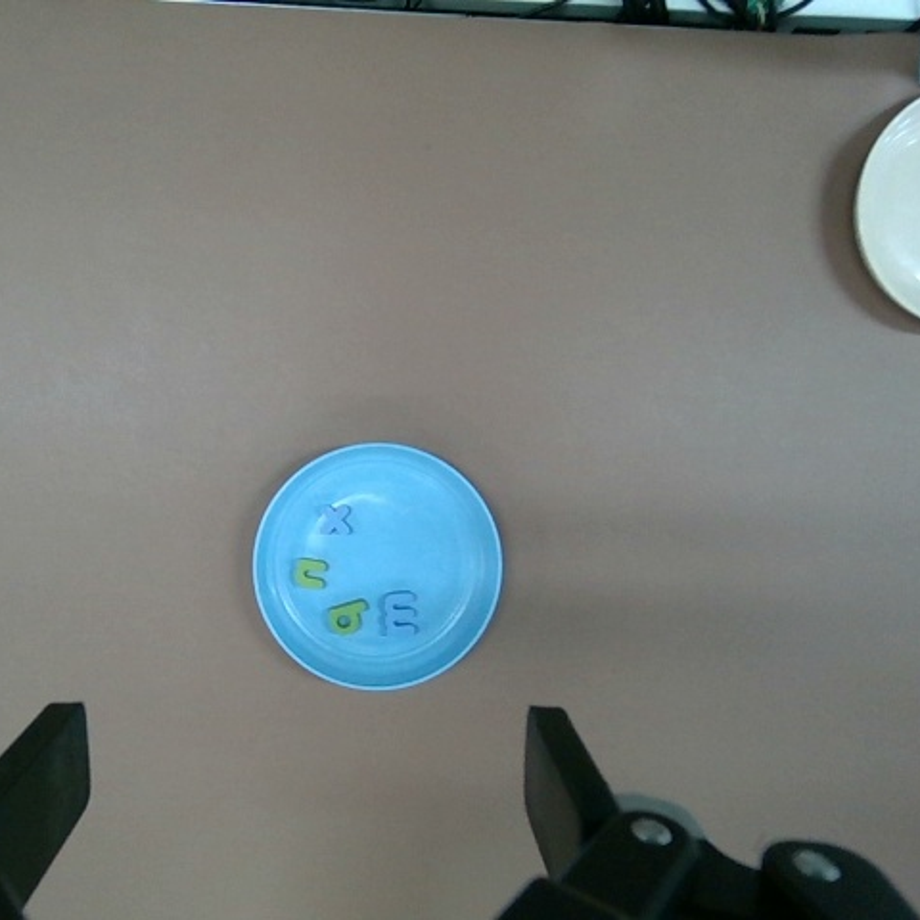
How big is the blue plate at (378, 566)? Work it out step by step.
True size ≈ 19.9 cm
Edge pixels: (253, 566), (501, 566)
Apparent size = 501 − 253 = 248 px
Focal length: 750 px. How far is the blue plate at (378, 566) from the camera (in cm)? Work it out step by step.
Depth = focal length × true size / apparent size = 750 × 19.9 / 248 = 60.2 cm
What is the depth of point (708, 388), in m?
0.623
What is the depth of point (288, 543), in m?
0.611
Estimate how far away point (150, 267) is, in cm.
60.9
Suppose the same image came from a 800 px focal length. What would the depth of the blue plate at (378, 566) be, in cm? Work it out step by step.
Depth = focal length × true size / apparent size = 800 × 19.9 / 248 = 64.2 cm
